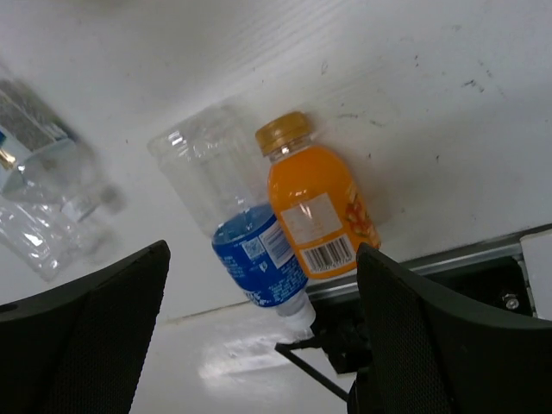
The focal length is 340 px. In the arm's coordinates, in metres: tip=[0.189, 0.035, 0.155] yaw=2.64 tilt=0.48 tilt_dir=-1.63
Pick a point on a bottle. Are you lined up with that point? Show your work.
Bottle: pixel (319, 206)
Spot straight below the gripper: (298, 175)
Offset right in the picture ~ 0.018 m
Offset up in the picture ~ -0.018 m
Picture right, in the arm's axes = (cos(yaw), sin(yaw)) = (cos(2.64), sin(2.64)) = (-0.877, 0.481)
Picture up, in the arm's axes = (-sin(yaw), cos(yaw)) = (-0.481, -0.877)
Move = offset right * picture right + offset up * picture up = 0.018 * (-0.877, 0.481) + (-0.018) * (-0.481, -0.877) = (-0.007, 0.024) m
Target = tip + move = (0.189, 0.035) + (-0.007, 0.024) = (0.182, 0.059) m
Length of the move = sqrt((-0.007)**2 + 0.024**2) = 0.025 m
Lined up (within 0.02 m)? 0.025 >= 0.02, so no
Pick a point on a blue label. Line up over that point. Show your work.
Blue label: pixel (260, 259)
Spot straight below the gripper: (298, 175)
Offset right in the picture ~ -0.026 m
Offset up in the picture ~ -0.070 m
Picture right, in the arm's axes = (cos(yaw), sin(yaw)) = (cos(2.64), sin(2.64)) = (-0.877, 0.481)
Picture up, in the arm's axes = (-sin(yaw), cos(yaw)) = (-0.481, -0.877)
Move = offset right * picture right + offset up * picture up = -0.026 * (-0.877, 0.481) + (-0.070) * (-0.481, -0.877) = (0.056, 0.049) m
Target = tip + move = (0.189, 0.035) + (0.056, 0.049) = (0.245, 0.084) m
Length of the move = sqrt(0.056**2 + 0.049**2) = 0.074 m
Already lined up (within 0.02 m)? 0.074 >= 0.02, so no
